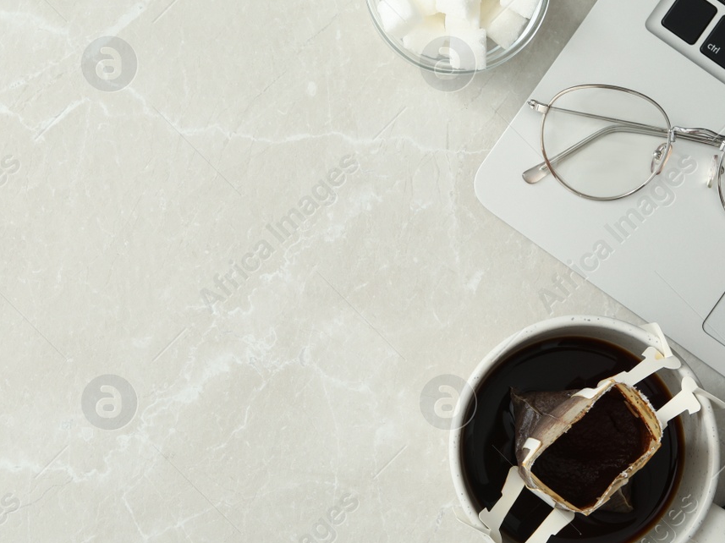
The round eyeglass lens @ 604,140 lies at a distance from the white ceramic mug @ 678,508 of about 15 centimeters.
As far as I can tell, the round eyeglass lens @ 604,140 is 47 centimeters from the camera.
In this image, the depth of the white ceramic mug is roughly 43 centimeters.
In reality, the round eyeglass lens @ 604,140 is 5 centimeters wide.
